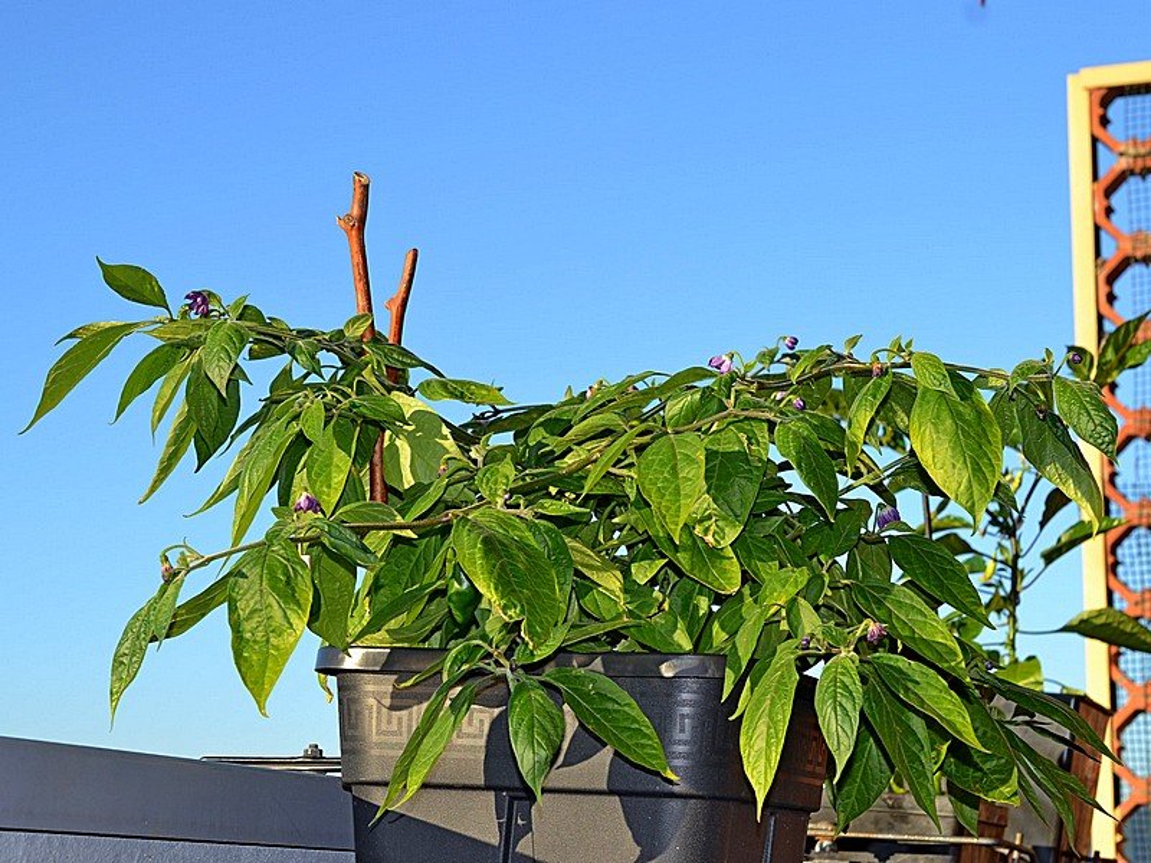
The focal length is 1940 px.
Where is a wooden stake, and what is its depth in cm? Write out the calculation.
Location: (364, 301)
Edges: (356, 171), (381, 502)
Span in the image = √((381 - 356)² + (502 - 171)²) = 332 px
Physical span ≈ 23.7 cm
Depth = focal length × physical span / span in the image = 1940 × 23.7 / 332 = 138.5 cm
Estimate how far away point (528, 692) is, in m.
1.087
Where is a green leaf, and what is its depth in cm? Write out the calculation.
Location: (266, 614)
Edges: (261, 712), (276, 544)
Span in the image = √((276 - 261)² + (712 - 544)²) = 169 px
Physical span ≈ 9.2 cm
Depth = focal length × physical span / span in the image = 1940 × 9.2 / 169 = 105.6 cm
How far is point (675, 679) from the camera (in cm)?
111.6
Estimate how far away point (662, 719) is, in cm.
111.3
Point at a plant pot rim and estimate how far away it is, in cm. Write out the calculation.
Location: (563, 660)
Edges: (315, 660), (724, 666)
Span in the image = √((724 - 315)² + (666 - 660)²) = 409 px
Physical span ≈ 23.8 cm
Depth = focal length × physical span / span in the image = 1940 × 23.8 / 409 = 112.9 cm
